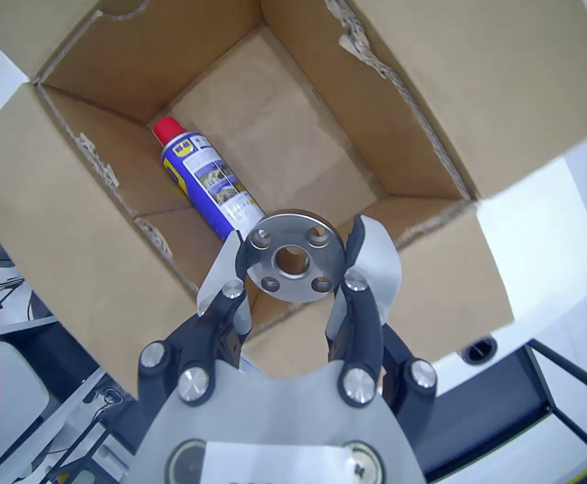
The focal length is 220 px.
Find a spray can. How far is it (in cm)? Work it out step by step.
Location: (190, 158)
Opposite edges: (185, 192), (224, 161)
Apparent span = √((224 − 185)² + (192 − 161)²) = 50 px
Actual span ≈ 6.2 cm
Depth = focal length × actual span ÷ apparent span = 220 × 6.2 ÷ 50 = 27.3 cm
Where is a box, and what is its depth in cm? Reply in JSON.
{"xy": [400, 113], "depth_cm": 16.2}
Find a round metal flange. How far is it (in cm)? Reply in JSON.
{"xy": [288, 266], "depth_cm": 11.5}
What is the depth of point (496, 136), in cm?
13.6
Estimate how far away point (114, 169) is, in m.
0.19
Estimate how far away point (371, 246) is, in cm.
8.9
